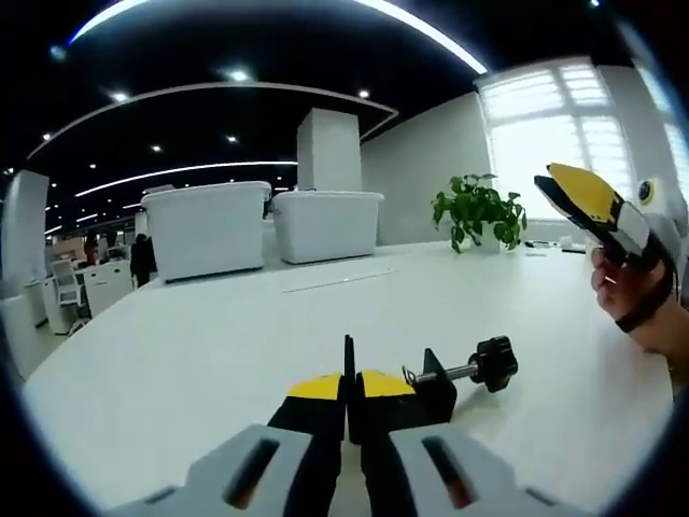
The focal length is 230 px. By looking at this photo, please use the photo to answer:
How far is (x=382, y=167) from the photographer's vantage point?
3.779 metres

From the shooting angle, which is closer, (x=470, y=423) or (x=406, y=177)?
(x=470, y=423)

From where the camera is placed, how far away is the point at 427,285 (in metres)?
0.409

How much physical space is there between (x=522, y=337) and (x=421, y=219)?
3.198 meters

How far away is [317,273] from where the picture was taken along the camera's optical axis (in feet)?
1.969

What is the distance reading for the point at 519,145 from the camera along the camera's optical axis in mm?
1705

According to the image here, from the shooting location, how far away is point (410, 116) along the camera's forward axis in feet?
9.840

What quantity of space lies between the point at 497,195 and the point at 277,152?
4563 mm

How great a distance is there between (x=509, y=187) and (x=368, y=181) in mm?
2746

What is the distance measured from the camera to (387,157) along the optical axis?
363.6 centimetres

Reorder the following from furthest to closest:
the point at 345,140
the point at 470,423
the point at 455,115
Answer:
the point at 345,140, the point at 455,115, the point at 470,423

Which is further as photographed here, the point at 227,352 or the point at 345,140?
the point at 345,140

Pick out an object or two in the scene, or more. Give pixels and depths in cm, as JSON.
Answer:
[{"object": "white desktop", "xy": [215, 357], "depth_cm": 18.6}, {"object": "potted plant", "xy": [480, 210], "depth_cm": 72.1}, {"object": "black knob", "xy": [493, 361], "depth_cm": 10.2}, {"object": "black C-shaped clamp fixture", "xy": [434, 392], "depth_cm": 9.8}]

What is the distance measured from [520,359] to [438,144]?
3231 millimetres

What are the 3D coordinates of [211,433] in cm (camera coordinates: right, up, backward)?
(-8.8, -10.8, -9.1)

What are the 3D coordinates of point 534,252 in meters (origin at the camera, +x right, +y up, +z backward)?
(0.738, 0.038, -0.697)

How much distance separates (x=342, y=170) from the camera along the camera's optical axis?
2.920 metres

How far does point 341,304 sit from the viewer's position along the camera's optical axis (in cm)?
34.5
